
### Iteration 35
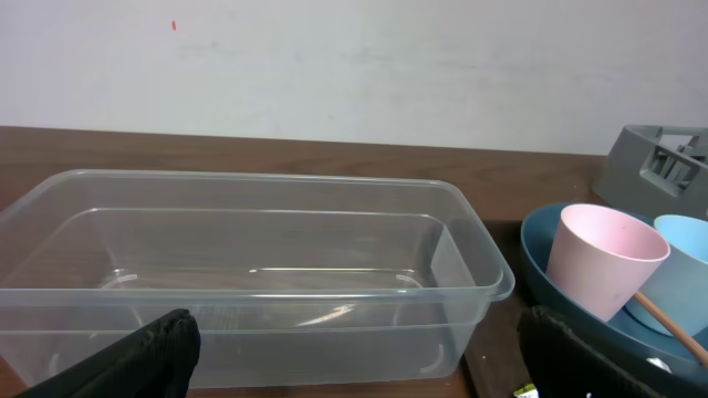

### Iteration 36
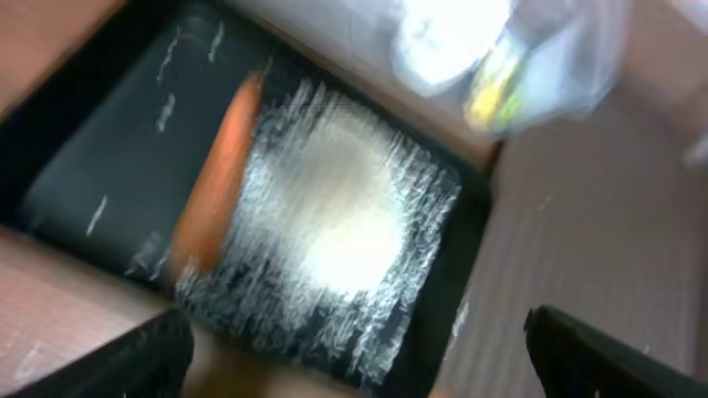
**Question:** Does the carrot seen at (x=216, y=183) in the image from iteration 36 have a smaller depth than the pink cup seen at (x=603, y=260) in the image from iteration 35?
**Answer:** yes

